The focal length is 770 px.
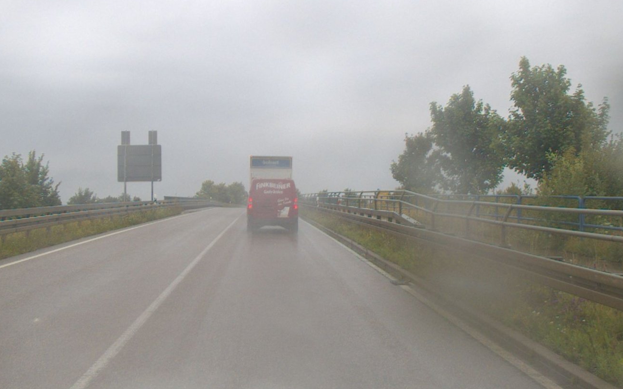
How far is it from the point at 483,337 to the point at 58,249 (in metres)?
13.1

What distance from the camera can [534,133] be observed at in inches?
1057

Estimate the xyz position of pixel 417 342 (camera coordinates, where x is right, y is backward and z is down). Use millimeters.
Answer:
(1054, -7814, 1413)

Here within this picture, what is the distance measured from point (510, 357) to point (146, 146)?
156 feet

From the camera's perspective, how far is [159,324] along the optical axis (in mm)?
8637

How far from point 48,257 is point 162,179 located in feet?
119

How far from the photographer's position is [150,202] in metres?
44.7

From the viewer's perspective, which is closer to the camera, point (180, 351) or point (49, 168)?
point (180, 351)

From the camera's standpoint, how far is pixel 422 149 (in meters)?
59.4

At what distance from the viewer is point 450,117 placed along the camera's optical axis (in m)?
38.8

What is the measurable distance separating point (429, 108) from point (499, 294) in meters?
30.0

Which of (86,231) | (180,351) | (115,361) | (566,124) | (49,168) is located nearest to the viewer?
(115,361)

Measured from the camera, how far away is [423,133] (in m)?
58.9

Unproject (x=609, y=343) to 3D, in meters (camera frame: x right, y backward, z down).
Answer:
(2.61, -6.94, 1.25)

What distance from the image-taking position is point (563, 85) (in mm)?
26242

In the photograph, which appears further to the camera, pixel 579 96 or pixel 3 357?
pixel 579 96

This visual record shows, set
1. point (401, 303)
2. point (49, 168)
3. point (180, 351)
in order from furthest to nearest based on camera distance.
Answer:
point (49, 168) → point (401, 303) → point (180, 351)

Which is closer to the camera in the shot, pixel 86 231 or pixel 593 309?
pixel 593 309

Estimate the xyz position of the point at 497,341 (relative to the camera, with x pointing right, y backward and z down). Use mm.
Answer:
(1881, -7968, 1427)

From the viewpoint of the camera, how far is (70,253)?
17.5 m

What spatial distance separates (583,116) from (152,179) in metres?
32.7

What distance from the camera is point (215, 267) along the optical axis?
15.1 m

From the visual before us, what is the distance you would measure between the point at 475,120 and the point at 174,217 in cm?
1714
